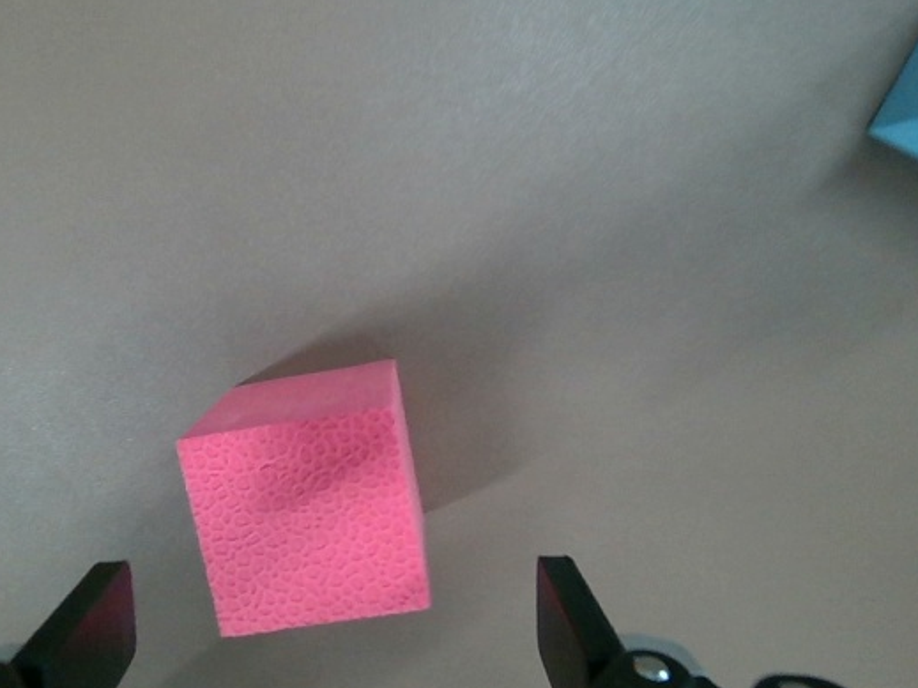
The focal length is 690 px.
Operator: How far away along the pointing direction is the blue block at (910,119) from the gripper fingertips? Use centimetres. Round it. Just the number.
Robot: 5
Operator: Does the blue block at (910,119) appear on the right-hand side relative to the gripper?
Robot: yes
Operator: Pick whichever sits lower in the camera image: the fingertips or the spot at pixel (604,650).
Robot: the spot at pixel (604,650)
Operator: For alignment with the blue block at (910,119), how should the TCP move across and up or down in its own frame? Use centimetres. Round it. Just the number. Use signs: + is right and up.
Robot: [17, 12]
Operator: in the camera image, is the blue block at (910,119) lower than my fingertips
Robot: no
